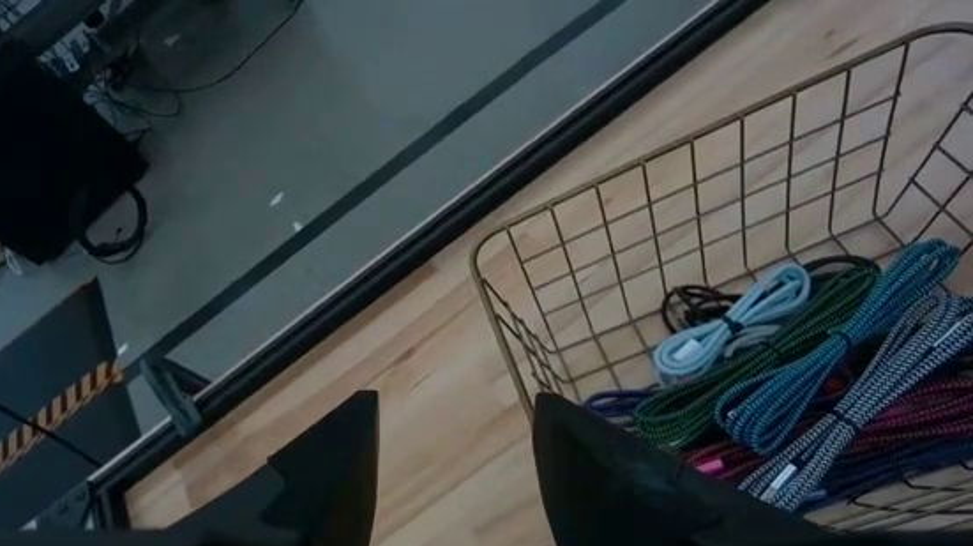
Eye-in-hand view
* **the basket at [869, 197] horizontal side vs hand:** right
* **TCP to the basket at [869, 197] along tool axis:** 30.2 cm
